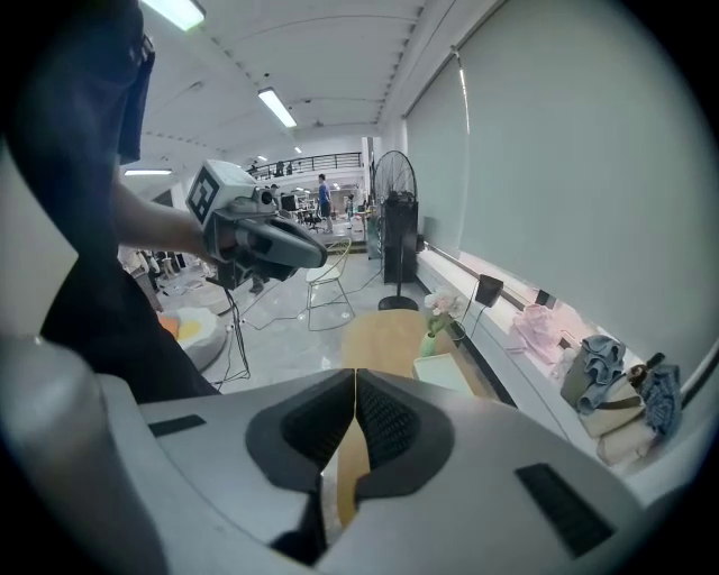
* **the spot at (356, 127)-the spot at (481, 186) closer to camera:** The spot at (481, 186)
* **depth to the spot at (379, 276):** 8.2 feet
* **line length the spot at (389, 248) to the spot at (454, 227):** 2.6 feet
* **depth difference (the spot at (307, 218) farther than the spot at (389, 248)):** 7.1 feet
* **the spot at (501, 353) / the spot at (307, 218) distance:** 15.1 feet
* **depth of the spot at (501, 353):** 2.6 feet
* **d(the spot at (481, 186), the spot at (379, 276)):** 5.7 feet
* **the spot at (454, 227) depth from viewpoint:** 5.0 feet
